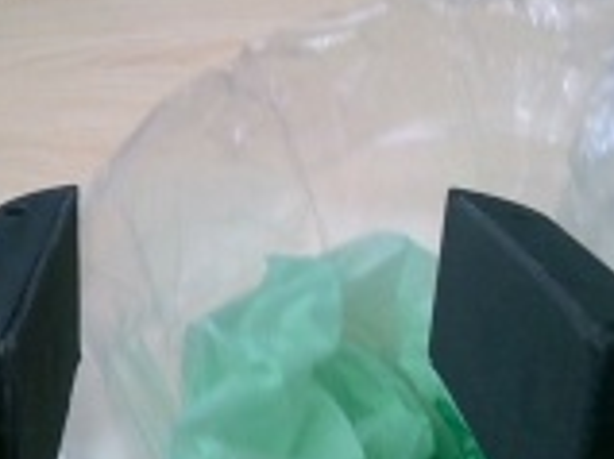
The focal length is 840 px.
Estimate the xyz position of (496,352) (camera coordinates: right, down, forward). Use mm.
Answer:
(20, 13, 94)

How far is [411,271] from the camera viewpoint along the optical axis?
22.3 cm

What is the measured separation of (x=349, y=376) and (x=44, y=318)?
13.6 centimetres

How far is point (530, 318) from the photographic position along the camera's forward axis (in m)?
0.09

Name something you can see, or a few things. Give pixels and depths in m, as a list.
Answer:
- bag (326,437): 0.195 m

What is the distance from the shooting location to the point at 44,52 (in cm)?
56.5

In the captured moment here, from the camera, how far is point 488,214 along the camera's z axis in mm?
99

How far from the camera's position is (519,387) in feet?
0.29

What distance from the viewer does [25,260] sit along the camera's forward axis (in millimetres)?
83

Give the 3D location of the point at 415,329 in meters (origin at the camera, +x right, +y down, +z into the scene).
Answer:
(0.027, 0.026, 0.224)

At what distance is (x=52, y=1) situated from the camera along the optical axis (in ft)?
2.02

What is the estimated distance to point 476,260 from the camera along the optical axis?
0.10 m
